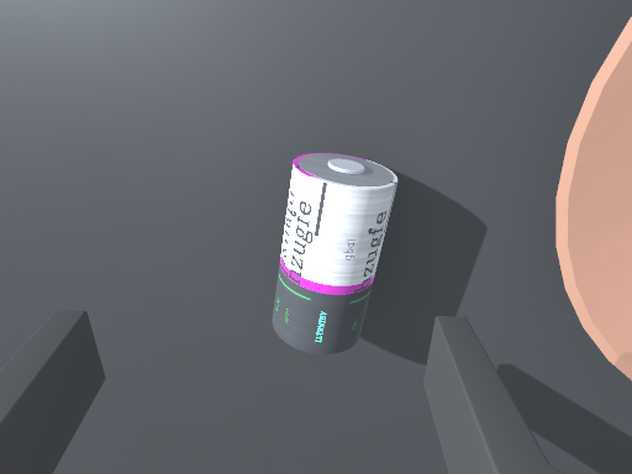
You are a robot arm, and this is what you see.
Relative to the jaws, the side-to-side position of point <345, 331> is 21 millimeters right.
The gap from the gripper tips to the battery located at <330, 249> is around 44 millimeters.
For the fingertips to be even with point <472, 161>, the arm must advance 66 millimeters.
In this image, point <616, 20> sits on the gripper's right.
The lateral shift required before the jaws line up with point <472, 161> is 63 millimeters right.
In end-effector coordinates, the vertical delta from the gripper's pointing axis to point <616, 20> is 62 millimeters up.
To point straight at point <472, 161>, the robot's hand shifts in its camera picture up.
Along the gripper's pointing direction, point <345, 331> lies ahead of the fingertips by 42 millimeters.
